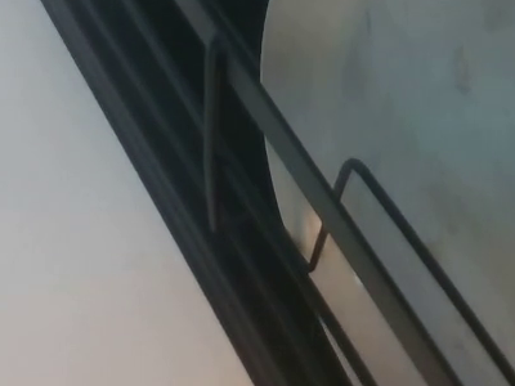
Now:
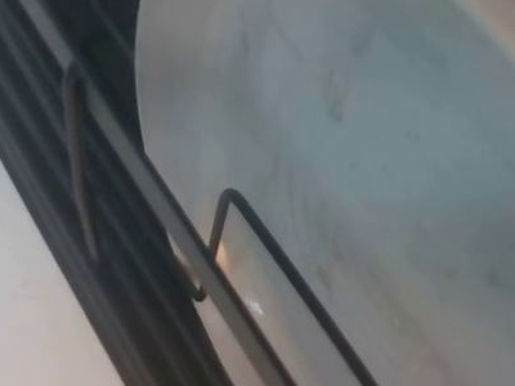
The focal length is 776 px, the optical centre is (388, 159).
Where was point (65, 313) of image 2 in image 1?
[176, 283]
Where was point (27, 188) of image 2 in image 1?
[141, 167]
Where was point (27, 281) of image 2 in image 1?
[141, 253]
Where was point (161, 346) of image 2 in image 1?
[267, 316]
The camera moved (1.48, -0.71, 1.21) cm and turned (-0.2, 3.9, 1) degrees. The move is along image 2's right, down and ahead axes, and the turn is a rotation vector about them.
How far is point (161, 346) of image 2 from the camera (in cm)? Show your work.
Same point in image 1: (267, 316)
Lens distortion: small
Without the rotation = (267, 316) rotated by (0.2, -3.9, -1) degrees = (215, 318)
Disparity in x = 215 - 161 = 54 px
Pixels from centre = 215 - 388 = -173 px
Depth = (focal length * move right - pixels from centre * move ahead) / disparity = (776 * 1.48 - (-173) * 1.21) / 54 = (1148.48 - (-209.33)) / 54 = 1357.81 / 54 = 25.1 cm
